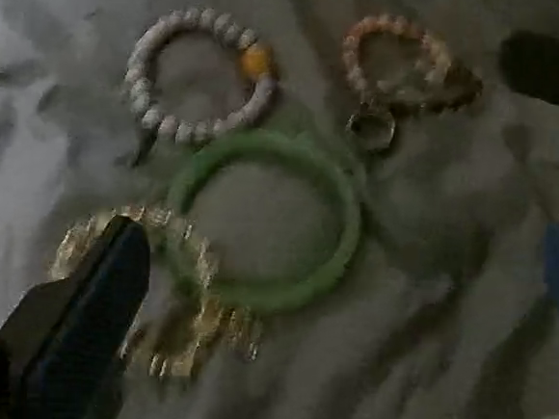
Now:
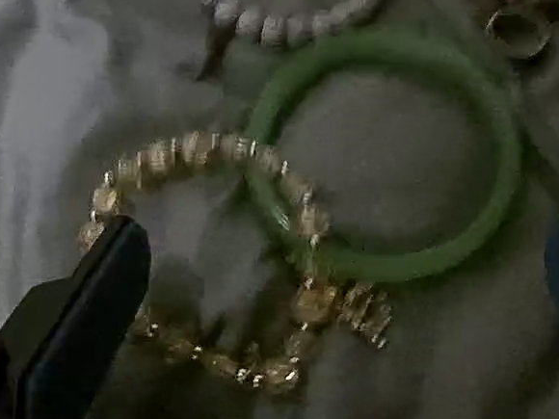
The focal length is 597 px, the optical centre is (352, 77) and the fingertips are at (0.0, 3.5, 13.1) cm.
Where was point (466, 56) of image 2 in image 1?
[326, 150]
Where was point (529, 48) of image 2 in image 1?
[380, 141]
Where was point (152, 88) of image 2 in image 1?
[99, 174]
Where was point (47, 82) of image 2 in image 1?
[25, 167]
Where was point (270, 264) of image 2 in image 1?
[177, 295]
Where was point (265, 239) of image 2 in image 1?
[174, 278]
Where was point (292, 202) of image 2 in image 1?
[194, 253]
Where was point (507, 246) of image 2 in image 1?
[350, 286]
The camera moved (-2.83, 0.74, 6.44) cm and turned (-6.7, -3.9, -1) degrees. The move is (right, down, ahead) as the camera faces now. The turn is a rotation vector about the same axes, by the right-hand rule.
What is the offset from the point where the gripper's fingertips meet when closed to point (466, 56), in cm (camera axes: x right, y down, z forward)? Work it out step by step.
In image 1: (326, 150)
Lens distortion: small
Corrected for the turn = (326, 150) rotated by (6.7, 3.9, 1) degrees = (366, 80)
Shift in x = 366 - 466 = -100 px
Pixels from centre = 366 - 352 = 14 px
Depth = (focal length · move right - pixels from centre · move ahead) / shift = (597 · (-2.83) - 14 · 6.44) / (-100) = (-1689.51 - 90.16) / (-100) = -1779.67 / (-100) = 17.8 cm
Right of the camera = (x - centre x) · depth / focal length = (466 - 352) · 17.8 / 597 = 3.4 cm
Down from the camera = (y - centre y) · depth / focal length = (56 - 77) · 17.8 / 597 = -0.6 cm
Offset = (right, down, depth) - fingertips = (3.4, -0.6, 17.8) - (0.0, 3.5, 13.1) = (3.4, -4.1, 4.7) cm
Is that point where the fingertips would close? no
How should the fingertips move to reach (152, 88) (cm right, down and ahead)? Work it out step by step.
In image 1: (99, 174)
Lens distortion: too large to triangulate
Estimated depth ≈ 15.4 cm
Right of the camera ≈ -5.4 cm
Down from the camera ≈ 0.3 cm
Offset = (right, down, depth) - fingertips = (-5.4, 0.3, 15.4) - (0.0, 3.5, 13.1) = (-5.4, -3.2, 2.3) cm
Is that point where the fingertips would close? no
